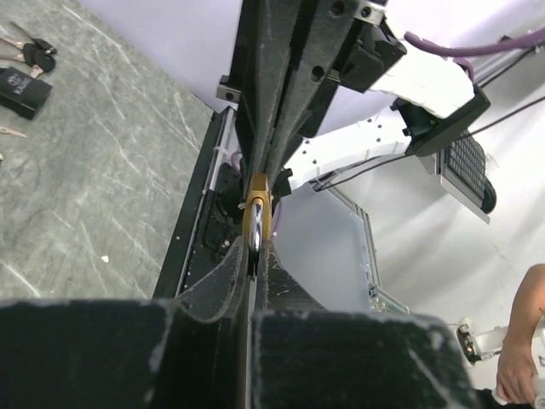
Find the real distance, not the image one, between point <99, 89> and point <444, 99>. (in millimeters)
Around 507 mm

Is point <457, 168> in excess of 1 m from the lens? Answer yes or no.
No

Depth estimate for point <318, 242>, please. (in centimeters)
Around 78.3 cm

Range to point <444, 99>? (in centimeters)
Around 42.2 cm

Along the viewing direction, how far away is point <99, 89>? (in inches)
Around 20.6 in

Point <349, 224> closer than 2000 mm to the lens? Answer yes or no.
Yes

